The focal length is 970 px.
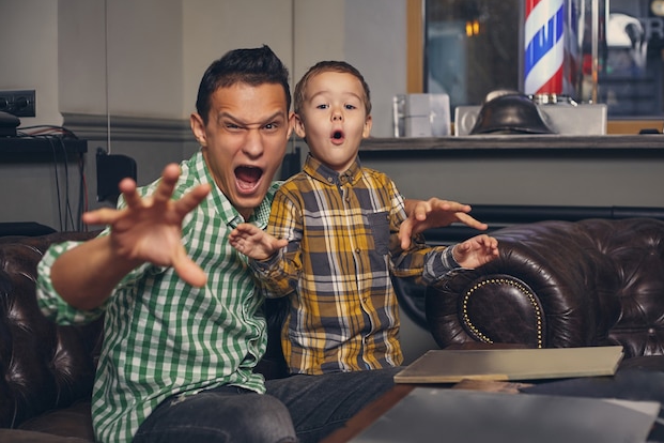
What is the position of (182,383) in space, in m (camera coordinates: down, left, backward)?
(0.27, 0.25, -1.64)

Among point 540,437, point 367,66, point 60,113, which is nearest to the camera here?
point 540,437

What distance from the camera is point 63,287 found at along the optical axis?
135 cm

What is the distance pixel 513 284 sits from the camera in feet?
7.52

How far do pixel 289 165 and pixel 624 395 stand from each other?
7.64ft

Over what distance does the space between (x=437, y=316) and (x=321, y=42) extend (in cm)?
171

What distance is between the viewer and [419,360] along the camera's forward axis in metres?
1.69

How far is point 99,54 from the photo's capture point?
10.8ft

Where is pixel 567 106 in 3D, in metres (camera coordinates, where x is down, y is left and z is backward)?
(-0.39, -0.80, -3.32)

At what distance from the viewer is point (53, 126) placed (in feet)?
10.0

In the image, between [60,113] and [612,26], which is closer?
[60,113]

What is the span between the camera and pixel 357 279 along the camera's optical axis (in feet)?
6.46

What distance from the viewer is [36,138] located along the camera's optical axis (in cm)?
294

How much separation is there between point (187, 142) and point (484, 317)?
1.96 metres

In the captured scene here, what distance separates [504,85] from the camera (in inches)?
151

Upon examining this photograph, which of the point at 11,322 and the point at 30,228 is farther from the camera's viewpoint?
the point at 30,228

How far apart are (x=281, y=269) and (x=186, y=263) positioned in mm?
610

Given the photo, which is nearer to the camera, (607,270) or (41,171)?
(607,270)

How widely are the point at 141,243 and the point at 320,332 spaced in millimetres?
801

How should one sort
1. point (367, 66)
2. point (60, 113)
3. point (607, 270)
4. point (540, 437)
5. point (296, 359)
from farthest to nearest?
point (367, 66), point (60, 113), point (607, 270), point (296, 359), point (540, 437)

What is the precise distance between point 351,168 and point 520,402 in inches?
31.7

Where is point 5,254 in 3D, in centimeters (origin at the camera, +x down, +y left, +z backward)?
(7, 69, -207)

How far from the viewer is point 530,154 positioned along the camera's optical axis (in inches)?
134
